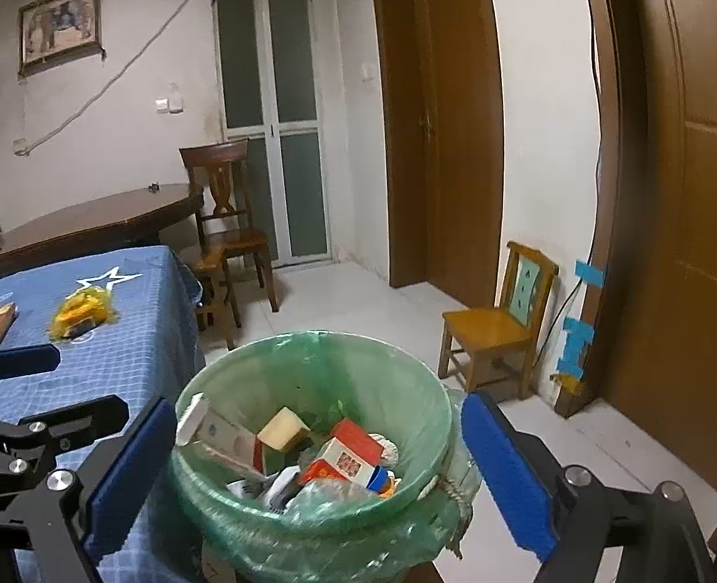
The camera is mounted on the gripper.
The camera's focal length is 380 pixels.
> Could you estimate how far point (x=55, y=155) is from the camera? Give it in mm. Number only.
1633
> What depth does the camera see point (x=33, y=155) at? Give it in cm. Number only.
156
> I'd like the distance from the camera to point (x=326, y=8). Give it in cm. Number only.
197
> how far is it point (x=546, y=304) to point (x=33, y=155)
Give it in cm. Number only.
273
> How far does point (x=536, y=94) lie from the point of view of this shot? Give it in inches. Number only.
39
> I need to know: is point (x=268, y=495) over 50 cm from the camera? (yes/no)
no
